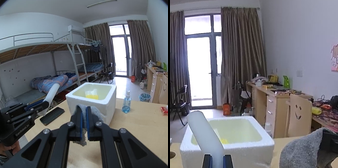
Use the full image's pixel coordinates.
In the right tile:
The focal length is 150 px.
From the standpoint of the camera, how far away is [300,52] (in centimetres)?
219.3

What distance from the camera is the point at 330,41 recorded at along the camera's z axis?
1.498 meters

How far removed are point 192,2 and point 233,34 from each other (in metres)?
1.464

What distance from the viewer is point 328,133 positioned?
0.432ft

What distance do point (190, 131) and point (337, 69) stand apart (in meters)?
1.599

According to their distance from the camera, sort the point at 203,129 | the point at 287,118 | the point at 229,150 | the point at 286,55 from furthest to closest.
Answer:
the point at 286,55
the point at 287,118
the point at 229,150
the point at 203,129

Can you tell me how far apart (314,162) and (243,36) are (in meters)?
3.770

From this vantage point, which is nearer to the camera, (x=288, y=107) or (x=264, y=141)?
(x=264, y=141)

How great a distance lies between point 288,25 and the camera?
2457 mm

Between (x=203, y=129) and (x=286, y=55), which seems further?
(x=286, y=55)

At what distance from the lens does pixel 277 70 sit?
3139 mm

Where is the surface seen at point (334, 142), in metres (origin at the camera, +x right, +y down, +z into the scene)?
(0.082, 0.048, 0.120)

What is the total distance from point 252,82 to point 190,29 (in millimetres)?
2192

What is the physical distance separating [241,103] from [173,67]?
1.883 m

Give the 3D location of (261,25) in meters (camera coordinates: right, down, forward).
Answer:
(0.267, -1.619, 3.812)

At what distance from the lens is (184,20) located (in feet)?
10.935

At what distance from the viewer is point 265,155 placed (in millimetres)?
253

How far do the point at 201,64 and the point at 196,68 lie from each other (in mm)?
165

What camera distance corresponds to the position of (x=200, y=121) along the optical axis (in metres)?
0.146

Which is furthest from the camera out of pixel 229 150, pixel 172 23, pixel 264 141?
pixel 172 23

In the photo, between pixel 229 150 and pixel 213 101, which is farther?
pixel 213 101

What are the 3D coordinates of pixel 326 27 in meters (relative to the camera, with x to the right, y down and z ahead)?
(0.896, -0.722, 1.538)

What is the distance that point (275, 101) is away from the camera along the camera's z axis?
1.817 metres
